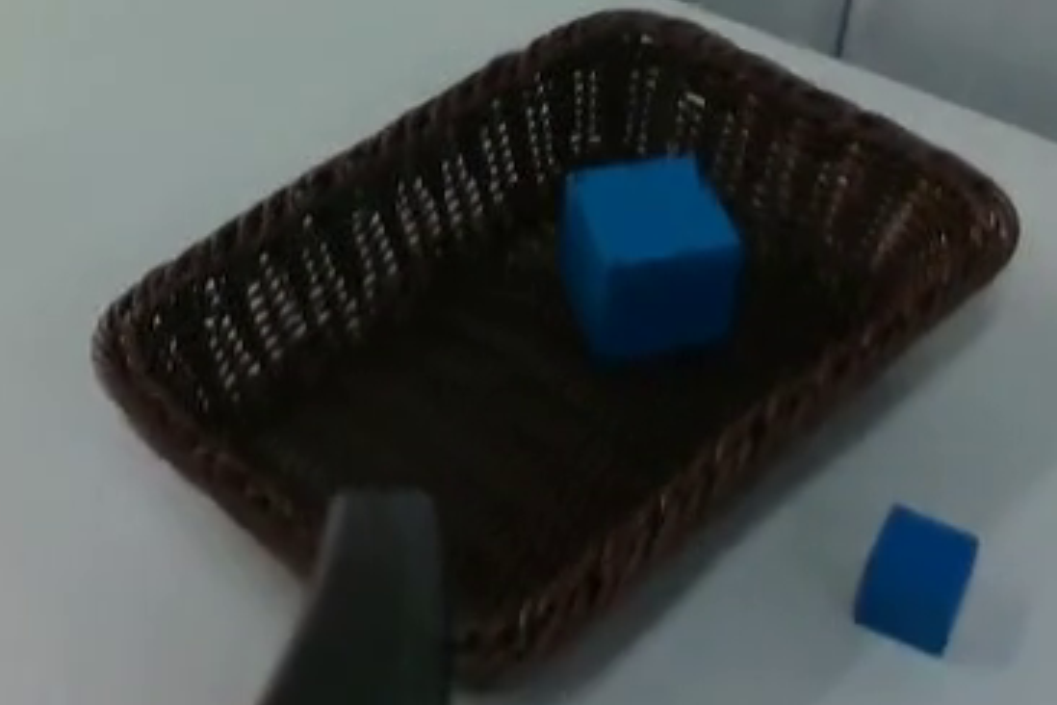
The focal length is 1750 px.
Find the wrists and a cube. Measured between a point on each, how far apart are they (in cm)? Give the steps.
Wrists: at (362, 663), depth ≈ 8.9 cm
Cube: at (648, 252), depth ≈ 60.6 cm
Gap across the image ≈ 11.8 cm
Depth gap = 60.6 − 8.9 = 51.7 cm
Total distance = √(gap across the image² + depth gap²) = √(11.8² + 51.7²) = 53.0 cm
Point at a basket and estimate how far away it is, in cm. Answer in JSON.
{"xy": [359, 166], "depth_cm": 64.4}
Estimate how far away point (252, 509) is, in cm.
53.3
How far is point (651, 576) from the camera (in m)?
0.528
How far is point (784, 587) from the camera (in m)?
0.579
